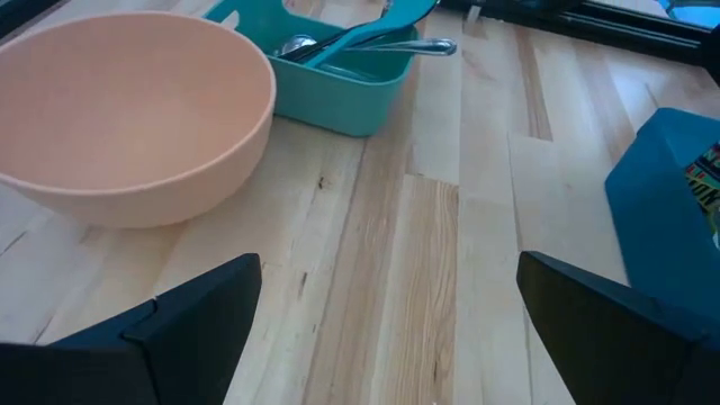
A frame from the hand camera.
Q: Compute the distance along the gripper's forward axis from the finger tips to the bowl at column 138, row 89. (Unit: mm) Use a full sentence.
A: Moving straight along its axis, the tool tip reaches the level of the bowl at column 138, row 89 after 161 mm.
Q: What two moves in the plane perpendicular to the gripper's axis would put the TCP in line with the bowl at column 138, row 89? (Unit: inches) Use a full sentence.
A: The sideways and vertical offset from the gripper's axis to the bowl at column 138, row 89 is 6.4 in to the left and 1.8 in up.
